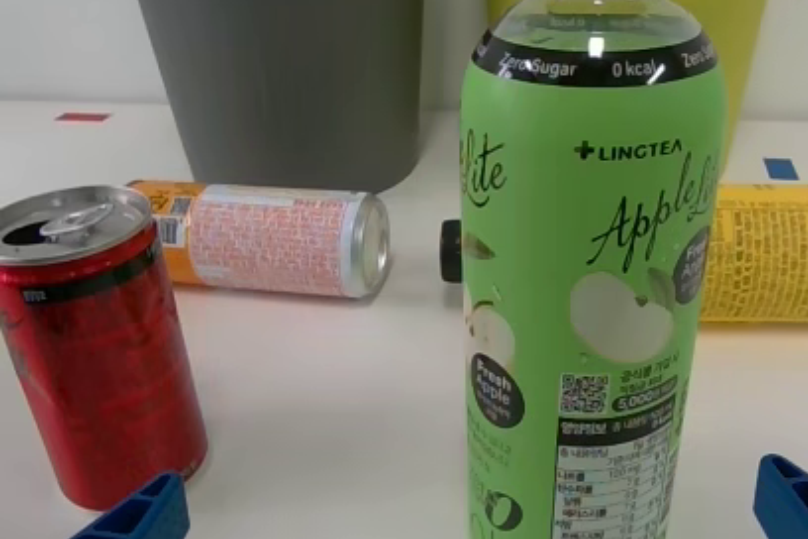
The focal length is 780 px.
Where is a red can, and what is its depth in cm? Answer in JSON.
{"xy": [96, 349], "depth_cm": 23.6}
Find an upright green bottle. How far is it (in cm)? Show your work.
Location: (579, 280)
Endpoints: (460, 221), (711, 221)
Apparent size = 711 − 460 = 251 px
Actual size ≈ 5.9 cm
Distance from the camera = focal length × actual size / apparent size = 780 × 5.9 / 251 = 18.3 cm
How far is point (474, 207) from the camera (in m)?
0.184
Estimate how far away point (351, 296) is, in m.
0.382
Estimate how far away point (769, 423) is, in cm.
31.0
